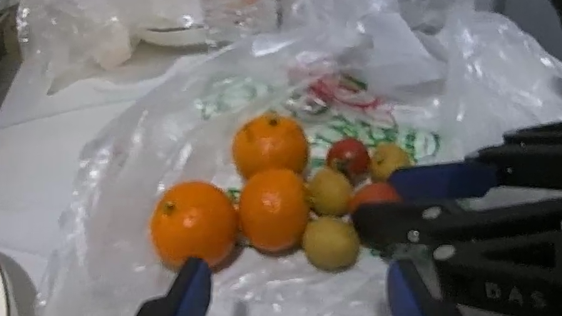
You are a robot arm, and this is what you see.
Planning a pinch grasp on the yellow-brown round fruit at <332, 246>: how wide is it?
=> 0.027 m
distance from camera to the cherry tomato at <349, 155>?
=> 0.214 m
